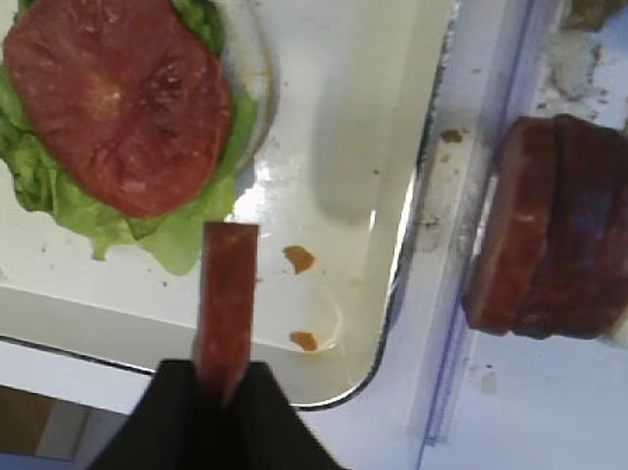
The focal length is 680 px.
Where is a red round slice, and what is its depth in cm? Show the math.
Position in the image: (123, 94)
Opposite edges: (49, 149), (194, 36)
Size in the image = √((194 - 49)² + (149 - 36)²) = 184 px
Actual size ≈ 6.0 cm
Depth = focal length · actual size / size in the image = 680 · 6.0 / 184 = 22.2 cm
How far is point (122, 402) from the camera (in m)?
0.294
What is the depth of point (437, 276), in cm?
24.6
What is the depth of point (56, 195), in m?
0.237
